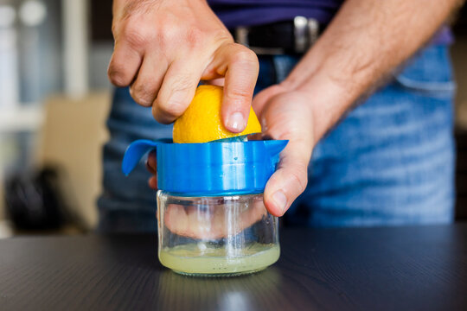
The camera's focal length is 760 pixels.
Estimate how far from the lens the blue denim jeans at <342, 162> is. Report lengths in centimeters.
81.9cm

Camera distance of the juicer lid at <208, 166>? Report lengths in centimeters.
55.7cm

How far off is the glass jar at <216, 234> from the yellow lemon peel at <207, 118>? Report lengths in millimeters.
91mm

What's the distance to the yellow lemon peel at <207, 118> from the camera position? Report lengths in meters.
0.575m

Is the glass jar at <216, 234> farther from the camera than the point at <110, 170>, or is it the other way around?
the point at <110, 170>

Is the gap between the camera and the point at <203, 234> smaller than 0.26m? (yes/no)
no

